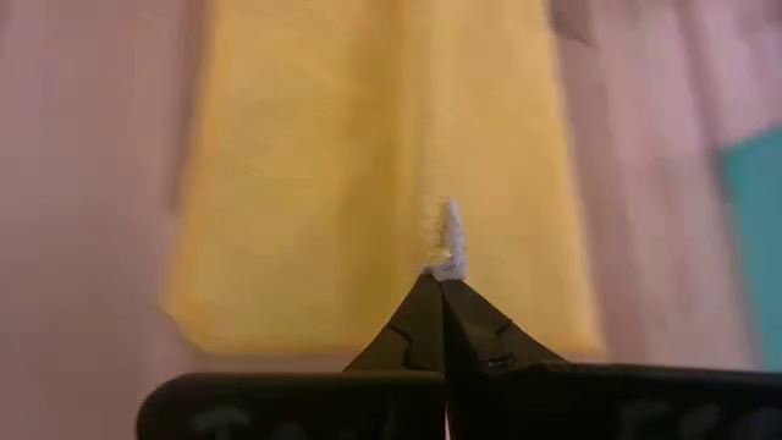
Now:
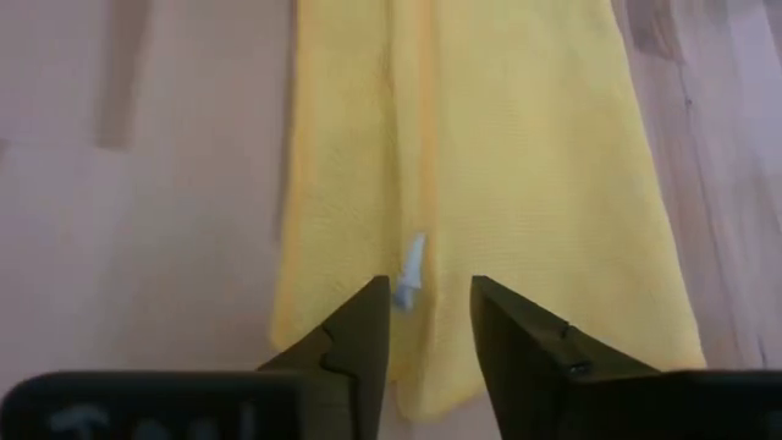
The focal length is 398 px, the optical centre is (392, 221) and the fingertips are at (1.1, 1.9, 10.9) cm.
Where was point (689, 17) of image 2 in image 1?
[607, 11]
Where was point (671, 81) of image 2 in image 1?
[584, 64]
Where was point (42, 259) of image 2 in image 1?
out of view
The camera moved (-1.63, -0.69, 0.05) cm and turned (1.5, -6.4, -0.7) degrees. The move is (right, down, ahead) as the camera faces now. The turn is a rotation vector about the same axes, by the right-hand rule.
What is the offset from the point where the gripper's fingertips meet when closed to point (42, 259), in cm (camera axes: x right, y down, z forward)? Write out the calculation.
Match in image 1: out of view, so can't triangulate
Depth ≈ 10.5 cm
Right of the camera ≈ -9.4 cm
Down from the camera ≈ 1.0 cm
Offset = (right, down, depth) - fingertips = (-9.4, 1.0, 10.5) - (1.1, 1.9, 10.9) = (-10.5, -0.9, -0.4) cm
Between the fingers? no
